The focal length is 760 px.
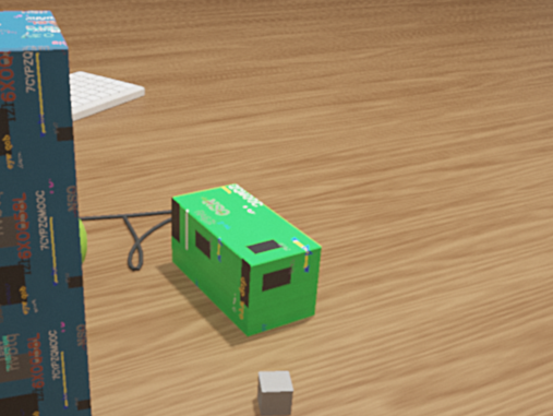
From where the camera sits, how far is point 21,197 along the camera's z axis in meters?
0.279

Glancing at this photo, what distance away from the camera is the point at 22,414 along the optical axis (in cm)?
32.0

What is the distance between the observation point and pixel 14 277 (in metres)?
0.292

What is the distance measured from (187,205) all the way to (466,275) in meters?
0.268

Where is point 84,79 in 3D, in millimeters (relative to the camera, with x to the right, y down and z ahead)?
(-291, -195, 1145)

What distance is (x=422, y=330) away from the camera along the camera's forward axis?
0.627m

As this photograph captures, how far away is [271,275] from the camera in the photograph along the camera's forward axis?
58.9 centimetres

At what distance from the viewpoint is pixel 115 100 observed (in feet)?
3.561

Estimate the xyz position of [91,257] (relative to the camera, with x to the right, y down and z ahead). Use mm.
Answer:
(-173, 46, 701)

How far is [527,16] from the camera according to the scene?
185.1 cm

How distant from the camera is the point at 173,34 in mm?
1505

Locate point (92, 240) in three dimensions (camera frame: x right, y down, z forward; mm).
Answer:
(-178, 32, 729)

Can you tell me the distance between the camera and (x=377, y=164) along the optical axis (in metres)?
0.949

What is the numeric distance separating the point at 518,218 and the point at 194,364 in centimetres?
43.0
